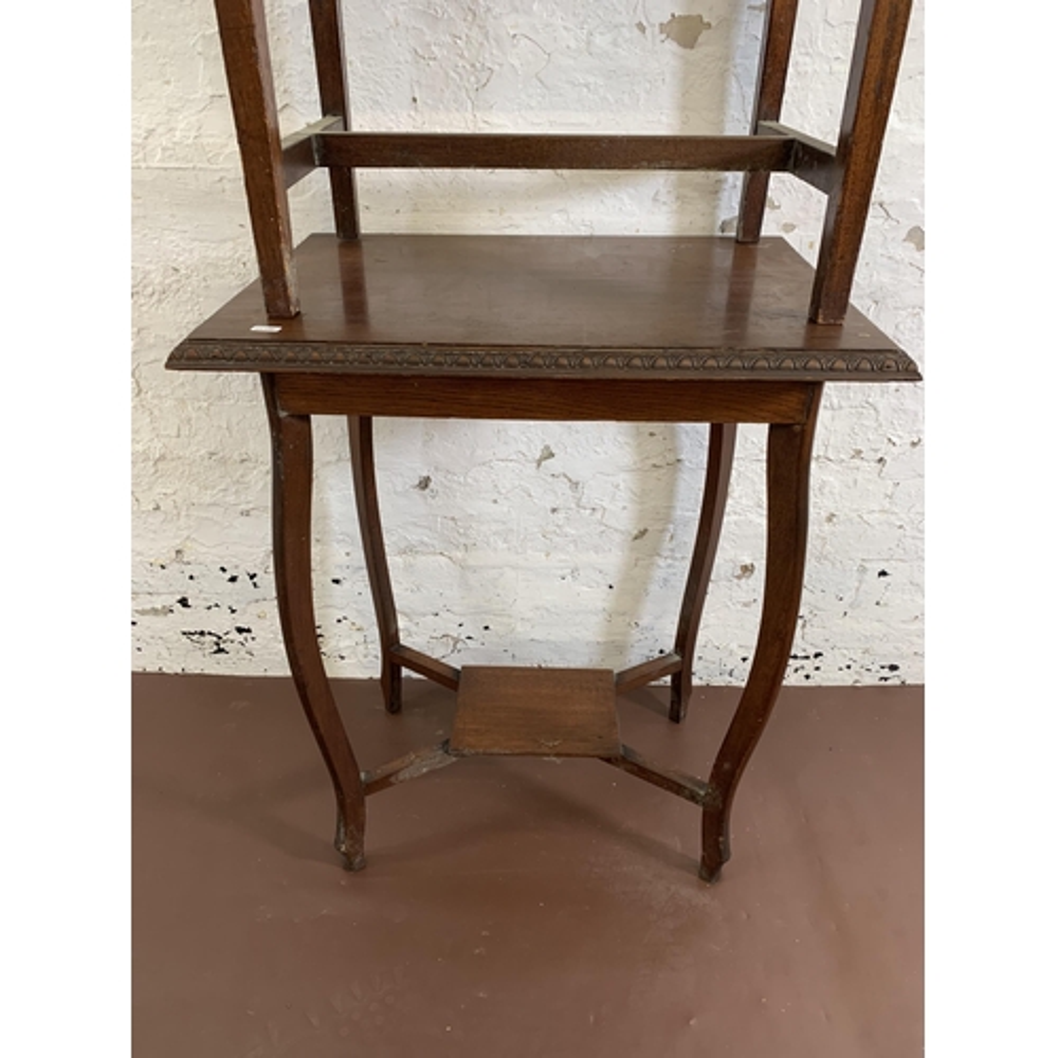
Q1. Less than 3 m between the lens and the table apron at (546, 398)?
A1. Yes.

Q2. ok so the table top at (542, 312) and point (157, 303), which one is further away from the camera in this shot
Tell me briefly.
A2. My answer is point (157, 303).

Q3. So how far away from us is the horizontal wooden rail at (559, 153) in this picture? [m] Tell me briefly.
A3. The camera is 1.52 m from the horizontal wooden rail at (559, 153).

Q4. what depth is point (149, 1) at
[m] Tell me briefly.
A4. 1.67 m from the camera.

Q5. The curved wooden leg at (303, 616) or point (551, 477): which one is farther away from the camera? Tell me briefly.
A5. Probably point (551, 477).

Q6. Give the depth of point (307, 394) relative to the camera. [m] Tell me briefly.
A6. Depth: 1.43 m.

